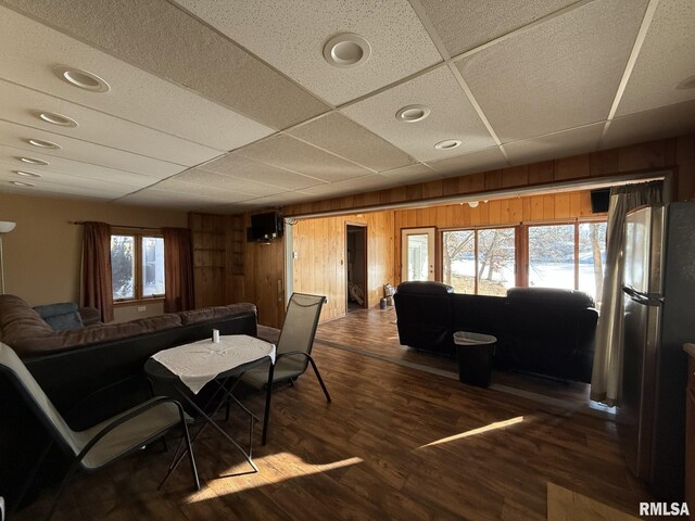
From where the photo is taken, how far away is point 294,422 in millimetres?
2250

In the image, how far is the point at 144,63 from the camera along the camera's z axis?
1.25 m

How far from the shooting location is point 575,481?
1.64 m

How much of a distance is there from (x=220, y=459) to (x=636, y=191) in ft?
12.8

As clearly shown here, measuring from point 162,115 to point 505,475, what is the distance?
317cm

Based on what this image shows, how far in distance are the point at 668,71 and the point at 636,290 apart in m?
1.20

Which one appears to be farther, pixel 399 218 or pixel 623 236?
pixel 399 218

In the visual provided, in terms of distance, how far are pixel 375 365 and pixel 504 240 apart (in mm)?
4708

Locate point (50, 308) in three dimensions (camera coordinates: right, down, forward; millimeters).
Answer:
(-3913, 637, 3531)

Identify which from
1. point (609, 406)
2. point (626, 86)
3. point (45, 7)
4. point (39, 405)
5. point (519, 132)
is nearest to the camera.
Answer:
point (45, 7)

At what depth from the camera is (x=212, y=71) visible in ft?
4.32

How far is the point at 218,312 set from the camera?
2686 millimetres

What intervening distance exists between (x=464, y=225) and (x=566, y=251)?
2095 mm

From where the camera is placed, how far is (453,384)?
9.46 ft

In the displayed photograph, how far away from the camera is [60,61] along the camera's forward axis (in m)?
1.23

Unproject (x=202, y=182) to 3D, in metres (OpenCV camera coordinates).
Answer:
(-1.84, -0.98, 3.39)

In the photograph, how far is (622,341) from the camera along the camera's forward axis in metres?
1.99

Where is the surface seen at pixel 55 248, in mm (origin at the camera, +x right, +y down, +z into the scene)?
(-4832, -207, 4441)

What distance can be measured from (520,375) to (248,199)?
4.55 meters

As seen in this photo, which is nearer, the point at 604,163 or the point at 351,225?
the point at 604,163

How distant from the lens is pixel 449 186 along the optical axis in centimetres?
326

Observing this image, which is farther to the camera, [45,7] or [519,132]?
[519,132]

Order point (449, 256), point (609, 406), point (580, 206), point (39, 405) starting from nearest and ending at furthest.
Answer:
1. point (39, 405)
2. point (609, 406)
3. point (580, 206)
4. point (449, 256)
